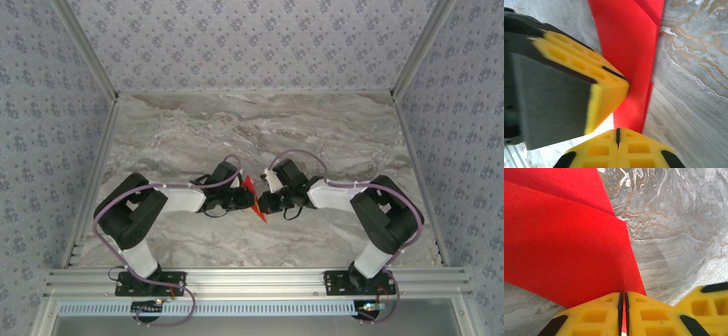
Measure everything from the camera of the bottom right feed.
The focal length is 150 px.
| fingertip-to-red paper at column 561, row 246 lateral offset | 3 cm left |
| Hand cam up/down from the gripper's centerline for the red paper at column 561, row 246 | up |
